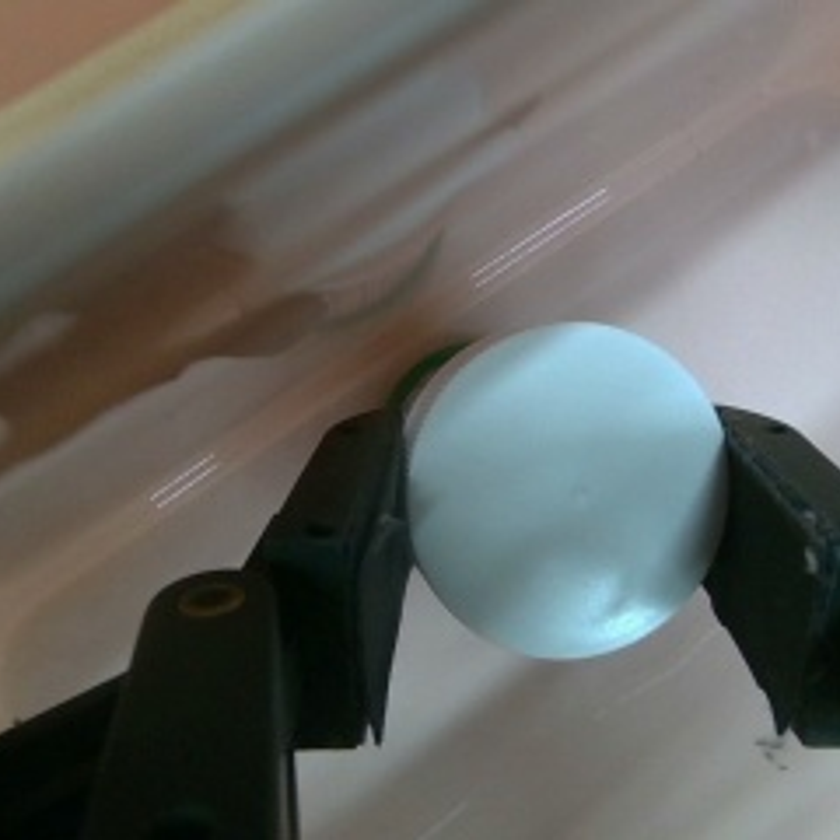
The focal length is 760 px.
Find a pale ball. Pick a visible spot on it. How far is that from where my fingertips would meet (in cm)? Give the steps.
Where the fingertips would meet: at (548, 471), depth ~ 11.4 cm
Pale ball: at (565, 491), depth ~ 8.6 cm
Ahead = object depth - fingertip depth = 8.6 - 11.4 = -2.8 cm
Right of the fingertips ~ 0.0 cm
Down from the fingertips ~ 0.1 cm
Total distance = sqrt(ahead**2 + right**2 + down**2) = sqrt((-2.8)**2 + 0.0**2 + 0.1**2) = 2.8 cm
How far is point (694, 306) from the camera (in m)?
0.15
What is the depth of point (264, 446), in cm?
13.9
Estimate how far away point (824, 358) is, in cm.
15.6
